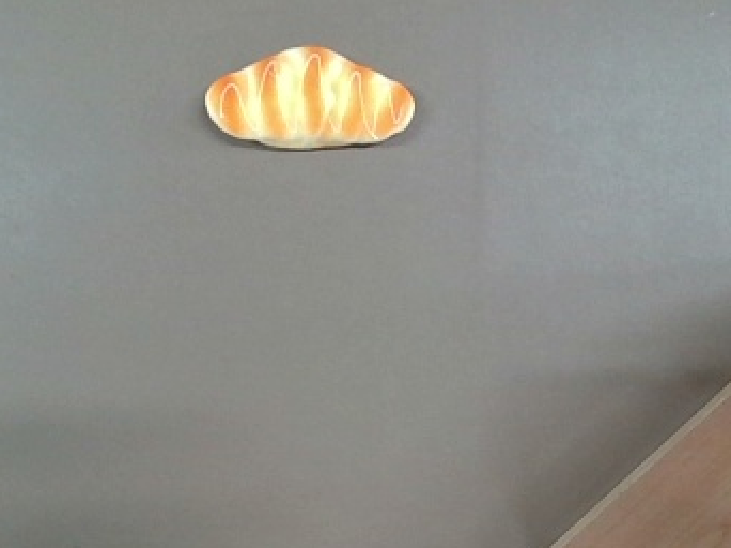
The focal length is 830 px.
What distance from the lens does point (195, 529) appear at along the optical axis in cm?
56.2

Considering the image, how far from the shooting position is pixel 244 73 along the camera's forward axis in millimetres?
536

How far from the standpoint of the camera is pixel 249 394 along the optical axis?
560 mm

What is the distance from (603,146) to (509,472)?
22.9 centimetres

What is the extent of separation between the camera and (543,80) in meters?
0.560

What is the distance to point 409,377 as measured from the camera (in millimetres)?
563

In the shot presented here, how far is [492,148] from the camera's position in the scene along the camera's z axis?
22.03 inches

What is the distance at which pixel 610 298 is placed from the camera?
0.565 m

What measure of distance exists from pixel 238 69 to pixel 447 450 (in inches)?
11.45

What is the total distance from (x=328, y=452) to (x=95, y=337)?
0.176 metres

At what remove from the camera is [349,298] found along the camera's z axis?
1.836 feet

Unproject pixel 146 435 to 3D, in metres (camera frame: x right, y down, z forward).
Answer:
(-0.150, 0.110, 0.559)

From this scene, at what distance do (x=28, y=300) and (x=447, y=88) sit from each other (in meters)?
0.313

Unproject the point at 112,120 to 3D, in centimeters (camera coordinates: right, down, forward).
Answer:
(-16.7, -10.0, 55.2)

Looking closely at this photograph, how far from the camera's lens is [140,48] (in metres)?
0.551

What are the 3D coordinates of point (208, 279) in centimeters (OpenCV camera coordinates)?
(-10.5, 0.4, 55.7)

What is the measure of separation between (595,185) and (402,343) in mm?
167

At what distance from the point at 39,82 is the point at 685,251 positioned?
17.50 inches
